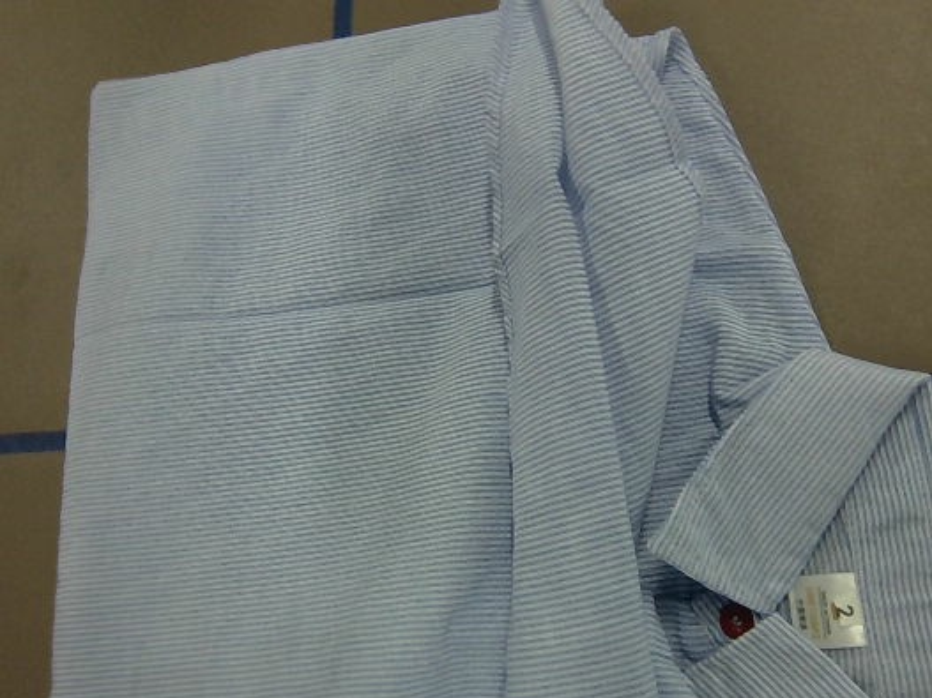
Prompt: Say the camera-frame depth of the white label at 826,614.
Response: Maybe 11 inches.

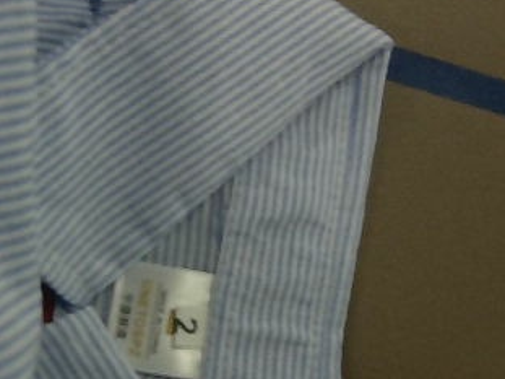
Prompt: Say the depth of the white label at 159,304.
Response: Maybe 7 inches.

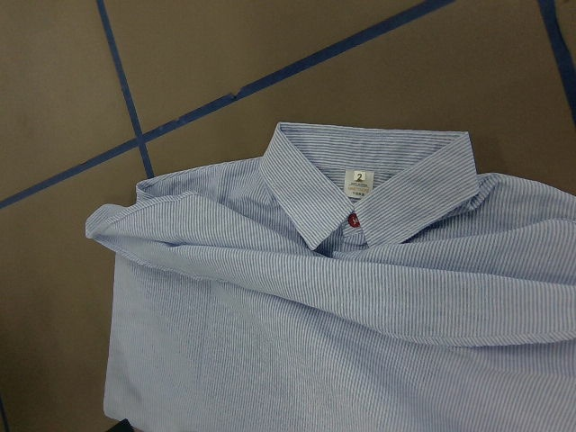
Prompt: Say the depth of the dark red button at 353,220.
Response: Maybe 14 inches.

